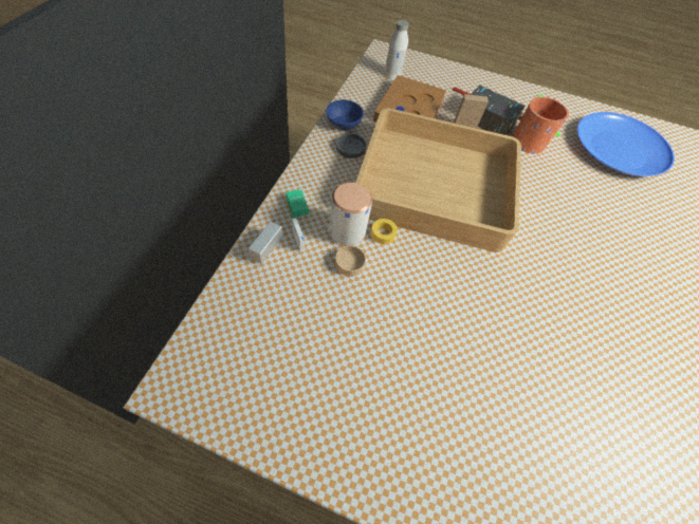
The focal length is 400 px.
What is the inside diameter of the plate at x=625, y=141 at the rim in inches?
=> 8.8 inches
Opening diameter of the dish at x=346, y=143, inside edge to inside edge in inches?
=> 2.6 inches
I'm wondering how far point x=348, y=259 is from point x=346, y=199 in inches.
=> 4.8 inches
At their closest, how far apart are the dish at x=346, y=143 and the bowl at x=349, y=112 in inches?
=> 0.5 inches
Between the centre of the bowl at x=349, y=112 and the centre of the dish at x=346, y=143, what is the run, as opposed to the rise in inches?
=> 3.5 inches
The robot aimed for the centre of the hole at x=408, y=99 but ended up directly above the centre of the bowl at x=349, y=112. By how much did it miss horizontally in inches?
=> 7.0 inches
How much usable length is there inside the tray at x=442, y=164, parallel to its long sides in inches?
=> 12.2 inches
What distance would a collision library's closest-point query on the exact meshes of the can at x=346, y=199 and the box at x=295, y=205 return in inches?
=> 2.0 inches
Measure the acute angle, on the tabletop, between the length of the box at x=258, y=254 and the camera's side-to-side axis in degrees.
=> 63°
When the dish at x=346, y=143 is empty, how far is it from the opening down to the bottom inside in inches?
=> 0.5 inches
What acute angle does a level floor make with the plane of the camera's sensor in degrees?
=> 32°
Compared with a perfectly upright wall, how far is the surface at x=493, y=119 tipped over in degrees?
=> 1°
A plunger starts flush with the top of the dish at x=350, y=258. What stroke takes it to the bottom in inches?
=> 0.7 inches
